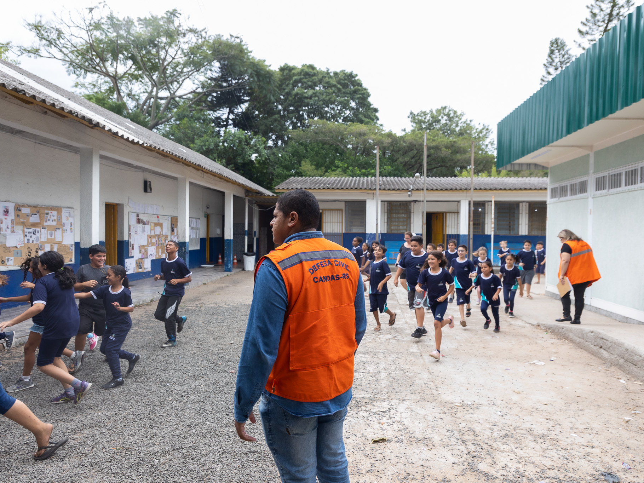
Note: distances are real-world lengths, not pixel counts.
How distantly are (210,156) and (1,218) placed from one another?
1611 cm

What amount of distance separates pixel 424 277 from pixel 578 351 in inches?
94.4

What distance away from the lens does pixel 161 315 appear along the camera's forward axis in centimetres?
589

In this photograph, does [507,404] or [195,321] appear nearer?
[507,404]

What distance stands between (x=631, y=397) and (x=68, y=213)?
10647mm

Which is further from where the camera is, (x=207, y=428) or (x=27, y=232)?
(x=27, y=232)

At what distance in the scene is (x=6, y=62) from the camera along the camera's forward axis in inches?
345

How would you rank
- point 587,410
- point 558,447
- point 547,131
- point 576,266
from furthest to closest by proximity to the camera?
point 547,131
point 576,266
point 587,410
point 558,447

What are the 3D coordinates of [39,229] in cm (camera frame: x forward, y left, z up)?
(853, 594, 25)

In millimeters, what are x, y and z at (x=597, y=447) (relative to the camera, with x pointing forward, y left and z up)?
(3277, -2120, -1589)

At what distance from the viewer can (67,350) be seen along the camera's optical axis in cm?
470

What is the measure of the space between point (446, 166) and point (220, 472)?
2792 centimetres

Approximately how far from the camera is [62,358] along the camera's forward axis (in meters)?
5.10

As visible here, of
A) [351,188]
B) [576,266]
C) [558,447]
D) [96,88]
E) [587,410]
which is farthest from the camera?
[96,88]

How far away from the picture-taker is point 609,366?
5.38m

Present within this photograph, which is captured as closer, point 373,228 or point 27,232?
point 27,232

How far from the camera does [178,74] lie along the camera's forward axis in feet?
92.4

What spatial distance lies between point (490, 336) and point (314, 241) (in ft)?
19.5

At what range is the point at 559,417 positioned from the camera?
151 inches

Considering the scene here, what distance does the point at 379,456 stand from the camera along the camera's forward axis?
121 inches

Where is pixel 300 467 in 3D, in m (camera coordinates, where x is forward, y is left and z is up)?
(1.81, 0.09, -0.99)

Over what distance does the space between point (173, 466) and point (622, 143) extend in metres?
9.07

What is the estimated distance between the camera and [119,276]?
4.48 m
